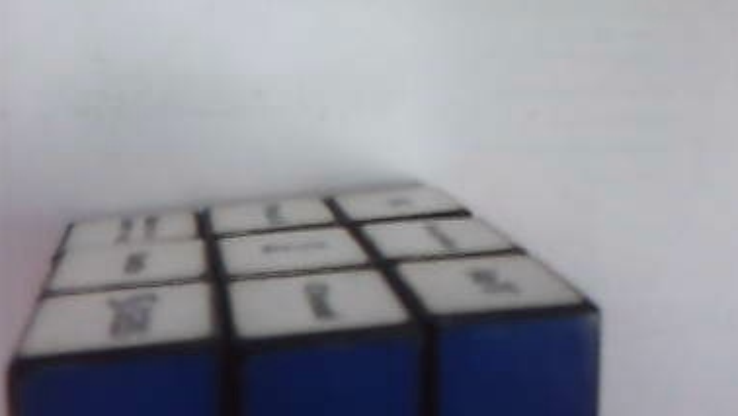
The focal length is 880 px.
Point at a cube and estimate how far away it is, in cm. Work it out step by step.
Location: (514, 334)
Endpoints: (434, 376), (599, 353)
Size in pixels = sqrt((599 - 434)^2 + (376 - 353)^2) = 167 px
Actual size: about 1.7 cm
Distance from the camera = focal length * actual size / size in pixels = 880 * 1.7 / 167 = 9.0 cm
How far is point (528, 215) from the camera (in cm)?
15.0
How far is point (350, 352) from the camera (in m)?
0.083
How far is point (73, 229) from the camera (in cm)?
12.3
